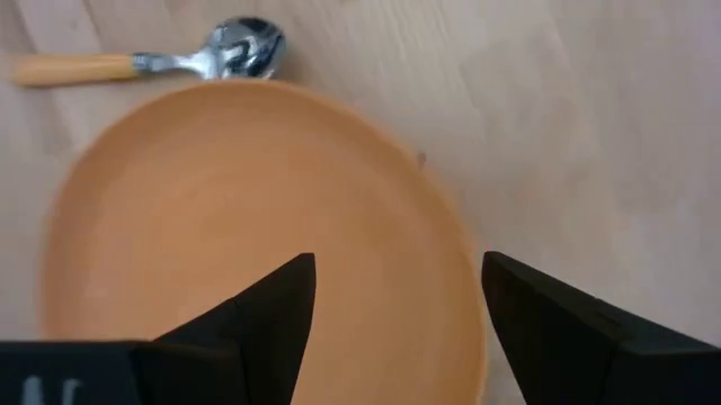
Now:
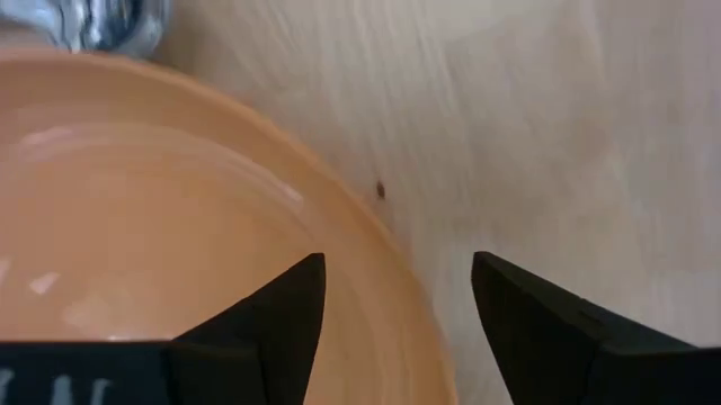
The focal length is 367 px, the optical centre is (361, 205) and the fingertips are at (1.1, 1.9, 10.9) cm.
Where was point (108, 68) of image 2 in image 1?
[252, 85]
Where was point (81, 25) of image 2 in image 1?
[230, 62]
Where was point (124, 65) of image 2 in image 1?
[262, 83]
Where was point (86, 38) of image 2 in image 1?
[237, 69]
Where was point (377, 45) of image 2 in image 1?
[413, 63]
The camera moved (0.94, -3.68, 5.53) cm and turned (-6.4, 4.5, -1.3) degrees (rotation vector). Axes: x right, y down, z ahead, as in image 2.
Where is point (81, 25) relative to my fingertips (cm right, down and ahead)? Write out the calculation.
Same point in image 1: (230, 62)
Lens distortion: small
With the camera's turn undone = (230, 62) rotated by (6.4, -4.5, 1.3) degrees = (192, 3)
Shift in x = 192 - 81 = 111 px
Pixels from centre = 192 - 361 = -169 px
Depth = (focal length * move right - pixels from centre * move ahead) / shift = (367 * 0.94 - (-169) * 5.53) / 111 = (344.98 - (-934.57)) / 111 = 1279.55 / 111 = 11.5 cm
Right of the camera = (x - centre x) * depth / focal length = (81 - 361) * 11.5 / 367 = -8.8 cm
Down from the camera = (y - centre y) * depth / focal length = (25 - 205) * 11.5 / 367 = -5.6 cm
From the fingertips = (right, down, depth) - fingertips = (-8.8, -5.6, 11.5) - (1.1, 1.9, 10.9) = (-9.9, -7.5, 0.6) cm
Would the fingertips close on that exact spot? no
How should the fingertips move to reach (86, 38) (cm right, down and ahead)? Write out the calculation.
Same point in image 1: (237, 69)
Lens distortion: small
With the camera's turn undone = (237, 69) rotated by (6.4, -4.5, 1.3) degrees = (200, 12)
Shift in x = 200 - 86 = 114 px
Pixels from centre = 200 - 361 = -161 px
Depth = (focal length * move right - pixels from centre * move ahead) / shift = (367 * 0.94 - (-161) * 5.53) / 114 = (344.98 - (-890.33)) / 114 = 1235.31 / 114 = 10.8 cm
Right of the camera = (x - centre x) * depth / focal length = (86 - 361) * 10.8 / 367 = -8.1 cm
Down from the camera = (y - centre y) * depth / focal length = (38 - 205) * 10.8 / 367 = -4.9 cm
From the fingertips = (right, down, depth) - fingertips = (-8.1, -4.9, 10.8) - (1.1, 1.9, 10.9) = (-9.2, -6.8, -0.1) cm
Would the fingertips close on that exact spot? no
